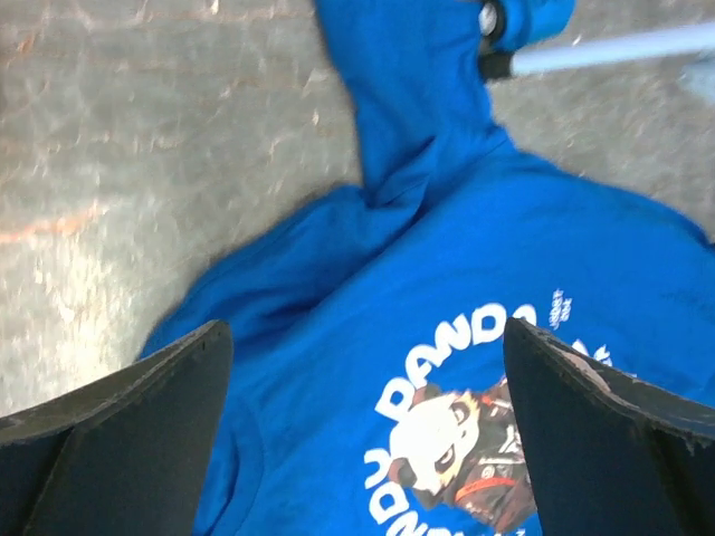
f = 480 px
(1) Distance of point 36,54 from the lens? Answer in metres. Return JSON.
Solution: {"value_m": 0.239}
(2) For the log: distance between point 349,316 and point 344,128? Answer in metres. Return JSON.
Solution: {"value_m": 0.118}
(3) For this image, is point 349,316 less than 0.2 metres away from the camera? Return JSON.
Solution: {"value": false}
(4) Looking at this photo, would you say point 163,248 is nearer to the camera than point 713,222? Return JSON.
Solution: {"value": true}
(5) Work out how far point 713,222 is from point 297,133. Answer in metres. Return JSON.
Solution: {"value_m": 0.395}
(6) what depth is point 344,128 at
Answer in metres. Return JSON.
Solution: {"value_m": 0.299}
